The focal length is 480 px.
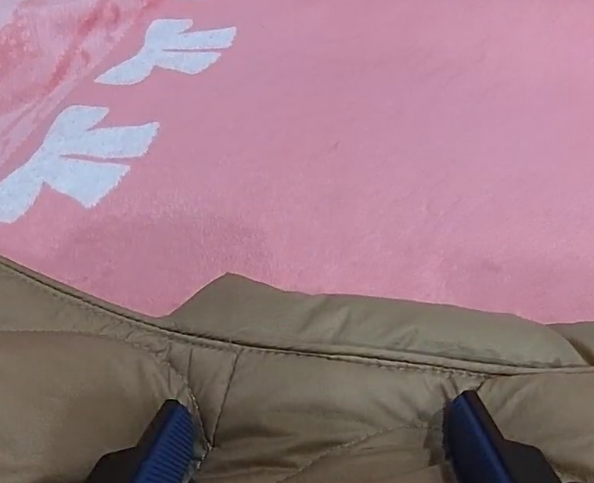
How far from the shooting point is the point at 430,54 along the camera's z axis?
1.071 ft

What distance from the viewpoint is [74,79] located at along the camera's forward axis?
1.135 ft

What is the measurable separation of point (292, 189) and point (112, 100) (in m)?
0.168

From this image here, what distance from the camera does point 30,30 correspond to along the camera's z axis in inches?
13.71

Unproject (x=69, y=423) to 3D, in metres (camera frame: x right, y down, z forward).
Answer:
(-0.057, 0.043, 0.103)

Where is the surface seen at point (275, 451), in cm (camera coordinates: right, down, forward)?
(-0.6, 5.0, 10.8)

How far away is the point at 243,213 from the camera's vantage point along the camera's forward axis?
0.731 feet

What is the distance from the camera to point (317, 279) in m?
0.192

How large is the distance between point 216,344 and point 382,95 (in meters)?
0.213

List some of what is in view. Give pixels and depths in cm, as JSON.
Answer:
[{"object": "tan quilted puffer jacket", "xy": [21, 398], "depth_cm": 10.5}, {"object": "pink blanket", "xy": [397, 139], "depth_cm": 25.6}]

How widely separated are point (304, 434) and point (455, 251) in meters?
0.118

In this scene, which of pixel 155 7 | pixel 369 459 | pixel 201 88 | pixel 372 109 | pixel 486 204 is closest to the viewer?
pixel 369 459

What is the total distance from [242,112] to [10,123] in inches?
7.32

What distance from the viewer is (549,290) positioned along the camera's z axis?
178 millimetres

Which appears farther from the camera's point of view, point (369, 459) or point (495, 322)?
point (495, 322)

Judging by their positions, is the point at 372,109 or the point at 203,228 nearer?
the point at 203,228

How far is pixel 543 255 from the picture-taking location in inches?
7.54

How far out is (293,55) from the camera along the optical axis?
337 mm
